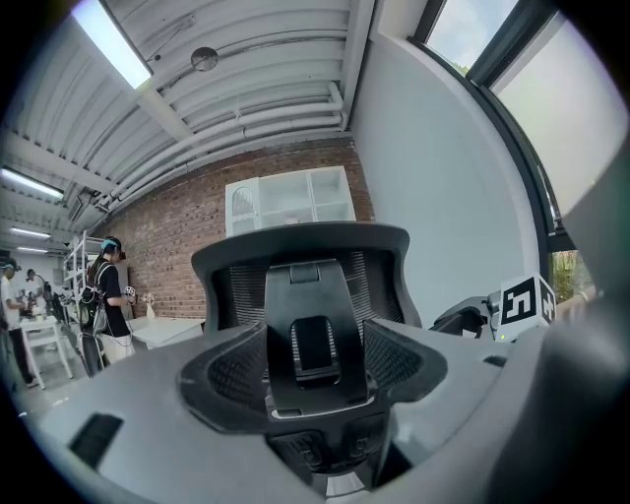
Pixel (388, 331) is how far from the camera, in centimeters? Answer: 7.0 cm
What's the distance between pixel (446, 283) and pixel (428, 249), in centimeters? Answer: 22.0 cm
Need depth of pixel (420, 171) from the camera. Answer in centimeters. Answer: 68.3 cm
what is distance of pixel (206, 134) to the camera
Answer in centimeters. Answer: 102.7 cm
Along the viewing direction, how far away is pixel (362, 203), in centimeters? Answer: 141.3 cm
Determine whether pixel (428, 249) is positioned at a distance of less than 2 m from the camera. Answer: Yes
